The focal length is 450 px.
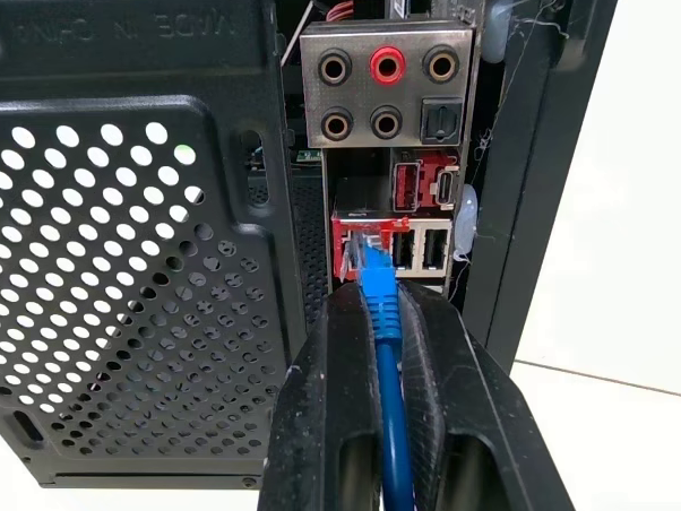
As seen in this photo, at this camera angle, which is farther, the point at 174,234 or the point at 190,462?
the point at 190,462

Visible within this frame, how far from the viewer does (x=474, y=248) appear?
0.121 metres

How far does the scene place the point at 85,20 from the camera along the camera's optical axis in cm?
8.7

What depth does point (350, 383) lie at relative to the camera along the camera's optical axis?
62 millimetres

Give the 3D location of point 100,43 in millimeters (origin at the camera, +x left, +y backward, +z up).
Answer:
(50, -91, 44)

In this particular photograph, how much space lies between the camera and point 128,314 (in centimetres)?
13.4

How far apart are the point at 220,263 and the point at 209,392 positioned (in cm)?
5.7

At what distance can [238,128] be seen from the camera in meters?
0.103

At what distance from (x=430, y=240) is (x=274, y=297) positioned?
0.048m

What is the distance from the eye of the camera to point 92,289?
5.05 inches

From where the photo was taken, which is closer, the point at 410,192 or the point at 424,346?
the point at 424,346

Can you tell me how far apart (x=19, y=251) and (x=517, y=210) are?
134 millimetres

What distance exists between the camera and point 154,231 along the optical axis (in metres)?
0.118

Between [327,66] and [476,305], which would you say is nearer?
[327,66]

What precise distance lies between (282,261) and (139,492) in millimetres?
141

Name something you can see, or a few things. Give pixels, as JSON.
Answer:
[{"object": "blue ethernet cable", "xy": [389, 405]}]

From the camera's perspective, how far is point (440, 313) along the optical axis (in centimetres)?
7.5

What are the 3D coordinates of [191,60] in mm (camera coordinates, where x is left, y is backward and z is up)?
(31, -93, 41)
